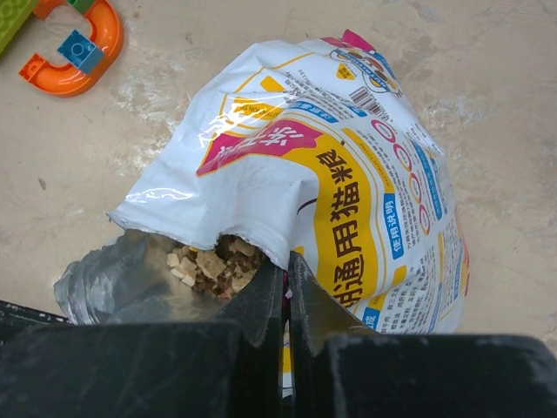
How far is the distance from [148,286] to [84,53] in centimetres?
27.3

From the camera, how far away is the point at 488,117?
1.400 feet

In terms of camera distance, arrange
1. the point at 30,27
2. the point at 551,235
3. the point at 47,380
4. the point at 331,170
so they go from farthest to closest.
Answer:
the point at 30,27 → the point at 551,235 → the point at 331,170 → the point at 47,380

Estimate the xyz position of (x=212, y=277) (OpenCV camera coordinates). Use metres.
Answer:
(-0.057, 0.060, 0.331)

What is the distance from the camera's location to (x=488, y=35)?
1.411ft

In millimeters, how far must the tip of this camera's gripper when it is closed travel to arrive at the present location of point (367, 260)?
54

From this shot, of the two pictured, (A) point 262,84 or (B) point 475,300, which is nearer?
(A) point 262,84

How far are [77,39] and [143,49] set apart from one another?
0.219ft

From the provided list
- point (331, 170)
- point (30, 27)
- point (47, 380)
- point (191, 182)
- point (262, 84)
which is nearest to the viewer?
point (47, 380)

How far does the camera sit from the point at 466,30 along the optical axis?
1.415 feet

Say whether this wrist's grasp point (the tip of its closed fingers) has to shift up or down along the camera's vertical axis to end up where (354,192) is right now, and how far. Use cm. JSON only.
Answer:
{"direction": "up", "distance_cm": 3.6}

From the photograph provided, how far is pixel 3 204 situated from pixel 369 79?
0.432 metres

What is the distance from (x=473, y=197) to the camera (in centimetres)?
42.4

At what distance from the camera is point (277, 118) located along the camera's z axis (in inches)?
8.00

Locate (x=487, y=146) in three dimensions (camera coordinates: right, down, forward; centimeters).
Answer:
(24.1, -7.2, 42.6)

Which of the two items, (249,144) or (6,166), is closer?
(249,144)

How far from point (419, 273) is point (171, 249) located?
0.708ft

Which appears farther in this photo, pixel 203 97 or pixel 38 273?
pixel 38 273

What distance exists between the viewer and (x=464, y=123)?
0.427 meters

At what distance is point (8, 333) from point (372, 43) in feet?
1.745

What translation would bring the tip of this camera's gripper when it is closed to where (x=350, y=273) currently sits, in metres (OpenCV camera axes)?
(0.031, 0.002, 0.030)

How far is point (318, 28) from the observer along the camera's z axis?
1.432ft

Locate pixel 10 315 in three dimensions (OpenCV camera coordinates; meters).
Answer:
(-0.304, 0.121, 0.433)

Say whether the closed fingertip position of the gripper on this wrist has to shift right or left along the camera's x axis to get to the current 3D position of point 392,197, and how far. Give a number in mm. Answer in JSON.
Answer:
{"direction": "right", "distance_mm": 57}

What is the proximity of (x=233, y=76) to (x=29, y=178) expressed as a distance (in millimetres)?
329

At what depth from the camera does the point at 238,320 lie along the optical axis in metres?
0.082

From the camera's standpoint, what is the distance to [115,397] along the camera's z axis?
30 mm
